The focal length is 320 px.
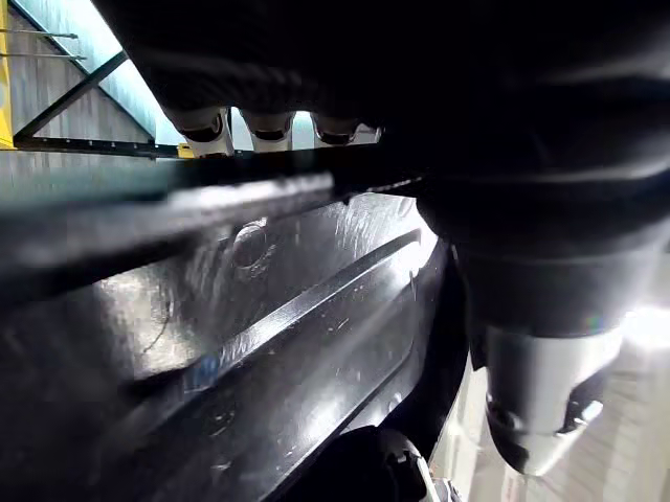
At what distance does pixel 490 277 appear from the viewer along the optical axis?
0.07 meters

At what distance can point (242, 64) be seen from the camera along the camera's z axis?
60mm

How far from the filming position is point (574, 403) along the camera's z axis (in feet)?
0.33

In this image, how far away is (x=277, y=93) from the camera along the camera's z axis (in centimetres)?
6.8

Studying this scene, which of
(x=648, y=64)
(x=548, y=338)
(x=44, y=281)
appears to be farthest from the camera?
(x=548, y=338)

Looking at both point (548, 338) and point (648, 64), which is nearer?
point (648, 64)

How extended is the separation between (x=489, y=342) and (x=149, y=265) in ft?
0.32

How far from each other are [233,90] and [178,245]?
0.04 m

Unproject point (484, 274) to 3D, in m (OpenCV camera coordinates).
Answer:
(0.034, 0.003, 0.076)

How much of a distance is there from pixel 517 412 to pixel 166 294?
0.386ft

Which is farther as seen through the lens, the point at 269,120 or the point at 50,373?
the point at 269,120

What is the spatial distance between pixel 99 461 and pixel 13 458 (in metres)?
0.02

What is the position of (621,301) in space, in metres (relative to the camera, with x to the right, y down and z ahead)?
(0.056, 0.008, 0.064)

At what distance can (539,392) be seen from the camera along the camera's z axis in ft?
0.33

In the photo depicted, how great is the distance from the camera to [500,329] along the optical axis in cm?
8.9

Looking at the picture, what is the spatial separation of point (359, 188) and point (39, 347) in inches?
3.12

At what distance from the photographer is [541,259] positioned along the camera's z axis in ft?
0.21

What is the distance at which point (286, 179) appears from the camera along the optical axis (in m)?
0.08

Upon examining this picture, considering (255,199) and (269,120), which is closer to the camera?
(255,199)

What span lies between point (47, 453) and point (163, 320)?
0.122ft

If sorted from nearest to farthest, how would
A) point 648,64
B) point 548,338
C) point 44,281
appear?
point 648,64, point 44,281, point 548,338

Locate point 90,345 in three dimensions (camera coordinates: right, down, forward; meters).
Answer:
(-0.060, 0.020, 0.076)

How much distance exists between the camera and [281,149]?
0.13 meters
